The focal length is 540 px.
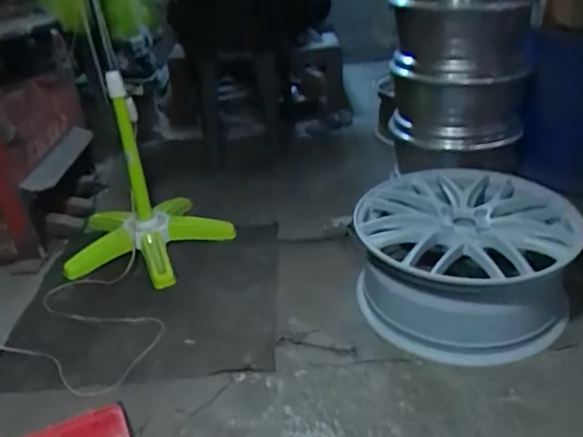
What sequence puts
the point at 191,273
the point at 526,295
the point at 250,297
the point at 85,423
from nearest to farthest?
the point at 85,423, the point at 526,295, the point at 250,297, the point at 191,273

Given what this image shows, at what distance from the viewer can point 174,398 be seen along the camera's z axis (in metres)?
1.059

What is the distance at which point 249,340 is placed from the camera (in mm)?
1341

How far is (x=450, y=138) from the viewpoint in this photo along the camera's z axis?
1.581 meters

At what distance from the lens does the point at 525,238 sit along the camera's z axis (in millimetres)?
1106

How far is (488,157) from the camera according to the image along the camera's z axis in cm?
163.7

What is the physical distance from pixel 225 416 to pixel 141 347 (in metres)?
0.289

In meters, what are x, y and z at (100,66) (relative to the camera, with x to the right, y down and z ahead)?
(-0.793, -0.632, 2.286)

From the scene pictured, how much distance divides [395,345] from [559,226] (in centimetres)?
42.4

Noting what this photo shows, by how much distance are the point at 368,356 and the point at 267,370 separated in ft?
0.690

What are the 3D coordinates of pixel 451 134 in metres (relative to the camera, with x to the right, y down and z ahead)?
(0.474, -0.247, 1.581)

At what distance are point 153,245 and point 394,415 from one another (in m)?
0.874

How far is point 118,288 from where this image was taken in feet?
4.753

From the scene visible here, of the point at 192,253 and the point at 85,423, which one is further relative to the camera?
the point at 192,253

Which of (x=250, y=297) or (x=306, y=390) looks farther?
(x=250, y=297)

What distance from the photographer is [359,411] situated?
3.244 feet

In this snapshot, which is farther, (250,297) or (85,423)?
(250,297)

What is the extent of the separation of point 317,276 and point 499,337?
50.1 cm

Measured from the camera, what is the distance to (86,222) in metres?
1.789

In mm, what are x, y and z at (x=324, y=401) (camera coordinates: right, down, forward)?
(62, 344, 1014)

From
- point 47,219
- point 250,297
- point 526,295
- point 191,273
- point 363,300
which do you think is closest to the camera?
point 526,295

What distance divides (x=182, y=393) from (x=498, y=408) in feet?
1.956

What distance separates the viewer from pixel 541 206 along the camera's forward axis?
1.171 metres
